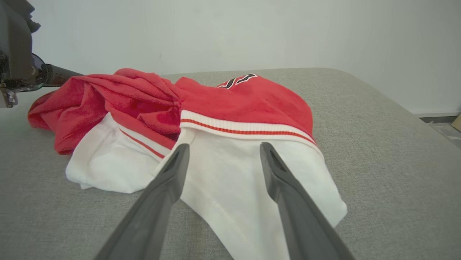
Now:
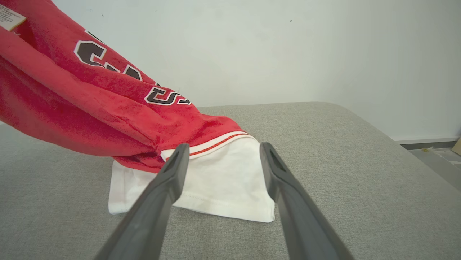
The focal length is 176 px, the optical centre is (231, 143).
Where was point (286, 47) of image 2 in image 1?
[287, 0]
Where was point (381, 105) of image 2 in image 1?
[386, 75]
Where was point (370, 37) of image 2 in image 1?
out of view
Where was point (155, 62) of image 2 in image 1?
[129, 18]
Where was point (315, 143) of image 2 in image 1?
[321, 112]
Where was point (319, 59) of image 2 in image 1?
[323, 18]
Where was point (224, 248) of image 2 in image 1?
[205, 249]
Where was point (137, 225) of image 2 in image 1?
on the gripper
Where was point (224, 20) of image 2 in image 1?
out of view
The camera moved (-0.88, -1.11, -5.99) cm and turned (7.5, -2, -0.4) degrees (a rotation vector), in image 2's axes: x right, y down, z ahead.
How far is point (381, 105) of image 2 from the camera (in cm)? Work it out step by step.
In image 1: (386, 75)
Lens distortion: too large to triangulate
Estimated depth ≈ 69.9 cm
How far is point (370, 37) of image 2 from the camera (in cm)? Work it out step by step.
In image 1: out of view, so can't triangulate
Estimated depth ≈ 56.9 cm
